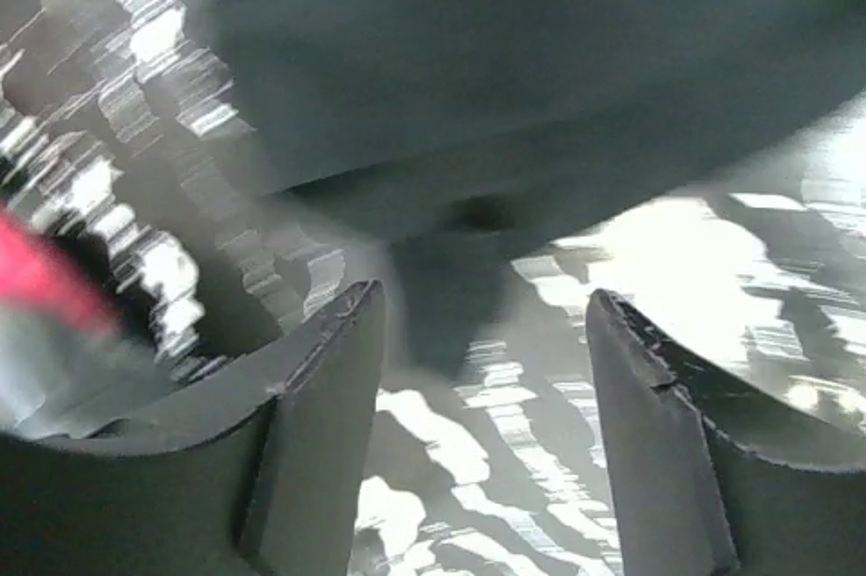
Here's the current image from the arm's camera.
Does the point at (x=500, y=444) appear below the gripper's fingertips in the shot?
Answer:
Yes.
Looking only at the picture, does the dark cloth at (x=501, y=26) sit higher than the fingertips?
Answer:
Yes.
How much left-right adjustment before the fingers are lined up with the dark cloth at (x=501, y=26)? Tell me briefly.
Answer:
I'd say 0.4 cm right.
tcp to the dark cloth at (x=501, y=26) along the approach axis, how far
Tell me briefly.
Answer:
Around 12.8 cm to go.
